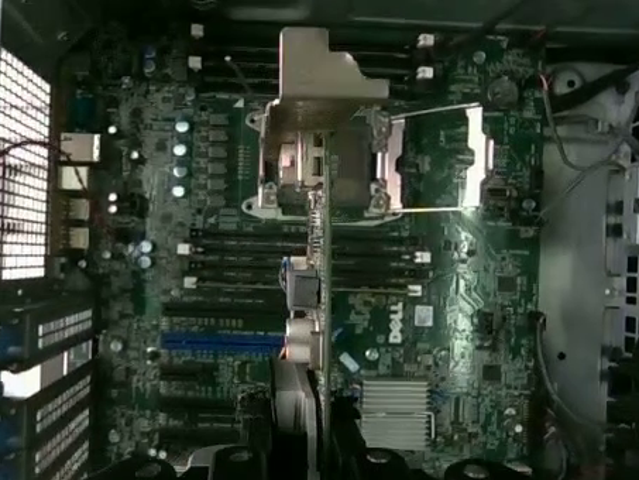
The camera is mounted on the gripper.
What's the camera depth reading for point [178, 352]? (Unit: millimetres) Leave out the unit.
347
How far from point [153, 3] is point [76, 249]? (Unit: millimetres) Leave out the unit.
157
Tell me how far into the scene point [167, 445] sits, measured from the camera. (Unit: millimetres) Leave out the unit.
344
What's the z-distance of point [153, 3] from the camera? (Unit: millimetres) Leave out the unit.
332
Measure the straight-line distance from point [522, 72] to point [178, 352]. (Unit: millimetres) Leave out the unit.
287
How far is point [234, 189] from me, looking through this camera? (Unit: millimetres) Leave out the unit.
353
the camera and point [524, 307] less than 750 mm apart? Return a boolean.
True
Give the depth of point [76, 249] relative to the camera. (Unit: millimetres) Leave out the unit.
331
